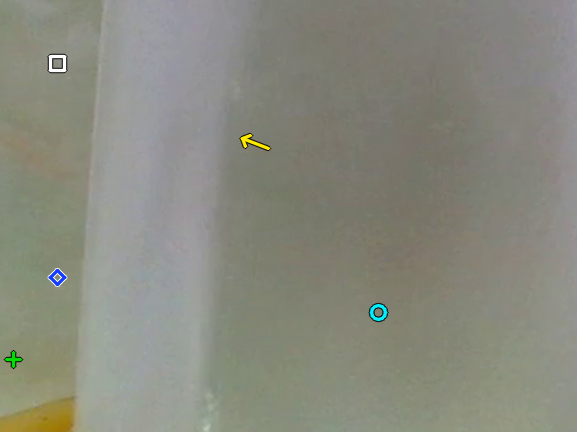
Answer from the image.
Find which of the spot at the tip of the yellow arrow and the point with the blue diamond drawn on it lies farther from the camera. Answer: The point with the blue diamond drawn on it
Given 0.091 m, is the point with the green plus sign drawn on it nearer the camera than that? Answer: Nope
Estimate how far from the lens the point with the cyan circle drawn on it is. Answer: 0.055 m
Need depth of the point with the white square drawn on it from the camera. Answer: 0.116 m
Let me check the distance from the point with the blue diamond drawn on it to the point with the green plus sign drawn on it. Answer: 0.014 m
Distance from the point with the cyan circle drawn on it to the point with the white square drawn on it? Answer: 0.081 m
